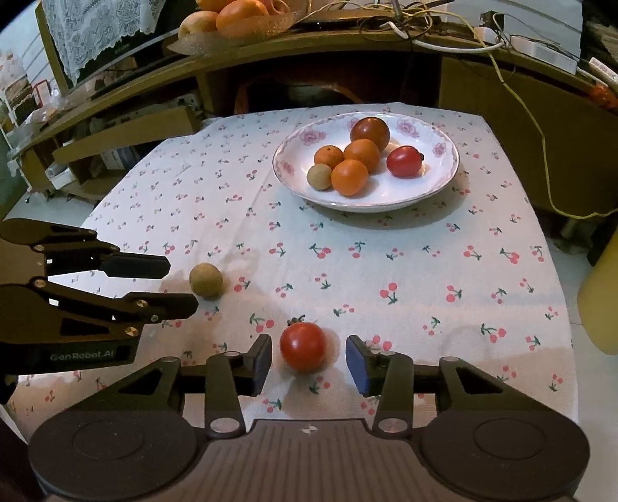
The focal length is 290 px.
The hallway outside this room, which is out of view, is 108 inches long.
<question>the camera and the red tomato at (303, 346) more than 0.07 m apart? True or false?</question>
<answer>true</answer>
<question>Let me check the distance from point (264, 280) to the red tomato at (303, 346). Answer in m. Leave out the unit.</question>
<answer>0.092</answer>
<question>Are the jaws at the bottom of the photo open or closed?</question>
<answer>Open</answer>
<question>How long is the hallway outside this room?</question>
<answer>The hallway is 108 inches long.</answer>
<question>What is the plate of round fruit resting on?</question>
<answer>A table with a patterned cloth</answer>
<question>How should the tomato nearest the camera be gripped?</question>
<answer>Gently, so it doesn't get squashed</answer>
